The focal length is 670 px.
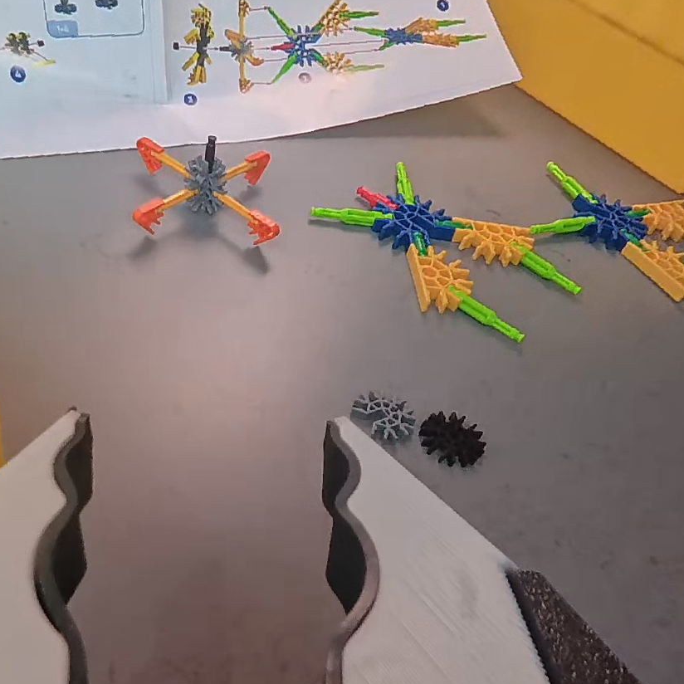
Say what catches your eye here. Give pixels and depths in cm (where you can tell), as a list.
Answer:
- orange-and-grey cross assembly (203, 198): 30.1 cm
- grey table (197, 560): 18.4 cm
- grey toothed connector (382, 415)

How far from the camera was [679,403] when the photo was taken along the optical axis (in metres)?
0.30

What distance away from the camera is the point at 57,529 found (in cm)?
9.0

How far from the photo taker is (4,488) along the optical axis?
0.10 metres

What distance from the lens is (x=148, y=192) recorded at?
0.31 metres

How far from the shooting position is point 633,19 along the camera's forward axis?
0.42 meters

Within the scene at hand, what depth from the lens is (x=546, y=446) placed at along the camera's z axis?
26.0cm

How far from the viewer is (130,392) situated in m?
0.22

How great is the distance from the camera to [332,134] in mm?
385
